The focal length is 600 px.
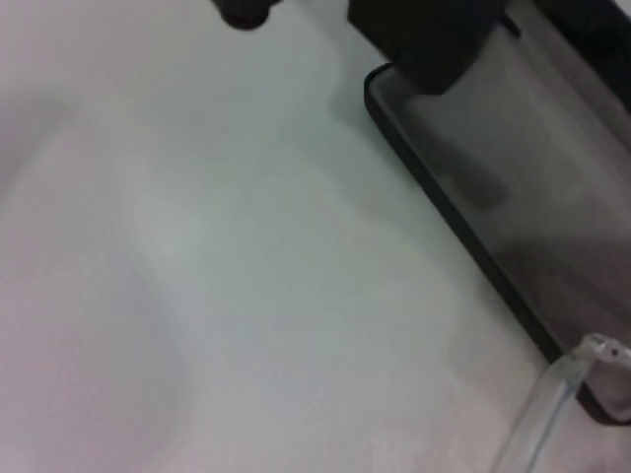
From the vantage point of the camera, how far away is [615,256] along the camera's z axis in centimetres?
23.2

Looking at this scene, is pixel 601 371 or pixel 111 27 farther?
pixel 111 27

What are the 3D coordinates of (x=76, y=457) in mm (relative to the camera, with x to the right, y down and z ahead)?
(-90, 80, 220)

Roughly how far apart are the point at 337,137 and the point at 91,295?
0.120 metres

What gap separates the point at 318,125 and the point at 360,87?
2.6 centimetres

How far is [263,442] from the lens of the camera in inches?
8.69

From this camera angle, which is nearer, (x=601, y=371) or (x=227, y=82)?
(x=601, y=371)

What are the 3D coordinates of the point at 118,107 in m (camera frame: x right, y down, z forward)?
(-0.090, -0.058, 0.267)

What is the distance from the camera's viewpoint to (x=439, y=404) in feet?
0.731

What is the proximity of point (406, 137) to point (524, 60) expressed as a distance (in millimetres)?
63

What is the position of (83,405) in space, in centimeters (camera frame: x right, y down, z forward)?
(-9.0, 6.3, 22.7)

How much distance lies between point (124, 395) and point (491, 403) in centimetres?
13.7

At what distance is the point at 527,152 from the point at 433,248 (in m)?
0.056

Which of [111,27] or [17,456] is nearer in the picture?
[17,456]

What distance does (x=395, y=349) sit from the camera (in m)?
0.229

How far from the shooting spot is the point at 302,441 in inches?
8.67

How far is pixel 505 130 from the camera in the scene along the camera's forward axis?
9.80 inches

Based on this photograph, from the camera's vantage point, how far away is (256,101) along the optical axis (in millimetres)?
264

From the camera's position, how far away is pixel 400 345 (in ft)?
0.754

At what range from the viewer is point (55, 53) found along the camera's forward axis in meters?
0.277

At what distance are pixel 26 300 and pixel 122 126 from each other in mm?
83
